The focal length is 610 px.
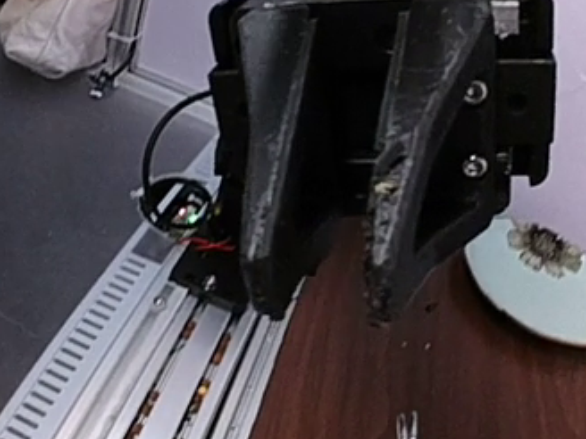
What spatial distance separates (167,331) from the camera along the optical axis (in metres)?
0.462

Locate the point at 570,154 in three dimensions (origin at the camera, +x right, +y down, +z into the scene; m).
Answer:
(0.333, -0.076, 0.672)

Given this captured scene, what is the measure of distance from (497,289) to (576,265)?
14.0 cm

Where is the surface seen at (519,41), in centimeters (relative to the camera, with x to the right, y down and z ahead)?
(6.3, -5.0, 15.7)

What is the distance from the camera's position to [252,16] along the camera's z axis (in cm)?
15.2

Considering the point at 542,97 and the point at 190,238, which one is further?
the point at 190,238

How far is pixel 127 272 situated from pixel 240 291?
0.314 feet

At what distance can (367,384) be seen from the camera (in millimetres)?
475

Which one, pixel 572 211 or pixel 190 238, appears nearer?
pixel 190 238

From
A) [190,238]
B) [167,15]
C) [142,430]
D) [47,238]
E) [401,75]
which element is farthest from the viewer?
[167,15]

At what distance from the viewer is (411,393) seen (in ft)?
1.566

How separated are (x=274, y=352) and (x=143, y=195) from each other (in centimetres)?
20.1

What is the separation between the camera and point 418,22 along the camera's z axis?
0.452 ft

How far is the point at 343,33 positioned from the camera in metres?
0.154

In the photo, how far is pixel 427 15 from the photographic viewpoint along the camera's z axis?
0.139 m

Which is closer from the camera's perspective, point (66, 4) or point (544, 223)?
point (66, 4)

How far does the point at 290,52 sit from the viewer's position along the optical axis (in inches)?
5.49

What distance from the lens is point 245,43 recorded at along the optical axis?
0.146 meters

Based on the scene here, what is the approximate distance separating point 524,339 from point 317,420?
0.246 m

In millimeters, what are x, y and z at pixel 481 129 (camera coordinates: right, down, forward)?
(48, -23, 148)

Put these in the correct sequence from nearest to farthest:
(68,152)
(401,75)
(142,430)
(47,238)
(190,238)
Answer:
(401,75)
(142,430)
(47,238)
(190,238)
(68,152)

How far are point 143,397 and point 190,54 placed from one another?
451 mm
